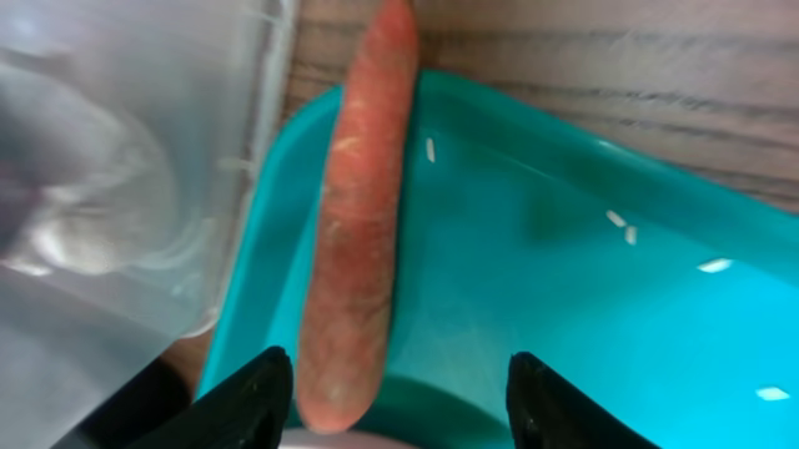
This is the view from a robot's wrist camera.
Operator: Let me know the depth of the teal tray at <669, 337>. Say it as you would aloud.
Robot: One hundred twenty-four millimetres.
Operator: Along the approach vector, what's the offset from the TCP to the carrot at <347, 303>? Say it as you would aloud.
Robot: Twenty-four millimetres.
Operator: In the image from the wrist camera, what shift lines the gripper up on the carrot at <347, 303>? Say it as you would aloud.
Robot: Left: fourteen millimetres, then up: one millimetre.
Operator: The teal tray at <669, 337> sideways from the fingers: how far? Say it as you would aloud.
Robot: Right: eighty-four millimetres.
